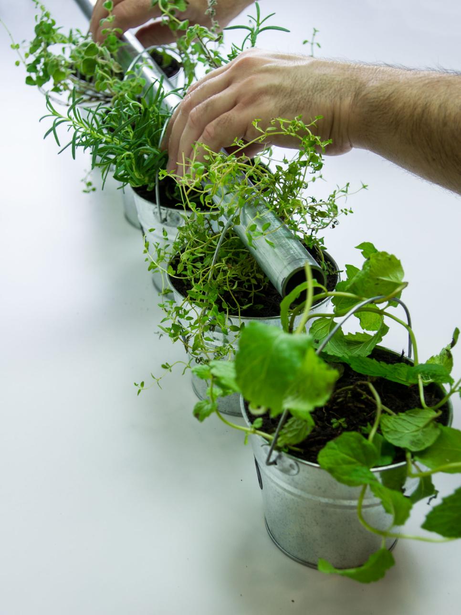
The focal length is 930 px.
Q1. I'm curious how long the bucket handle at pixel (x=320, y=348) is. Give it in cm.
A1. 10.8

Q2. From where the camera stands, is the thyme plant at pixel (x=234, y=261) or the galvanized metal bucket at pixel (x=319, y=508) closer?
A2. galvanized metal bucket

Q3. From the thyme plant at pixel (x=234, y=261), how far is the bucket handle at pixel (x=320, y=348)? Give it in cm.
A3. 20.9

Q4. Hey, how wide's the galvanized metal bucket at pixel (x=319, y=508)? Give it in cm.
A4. 12.7

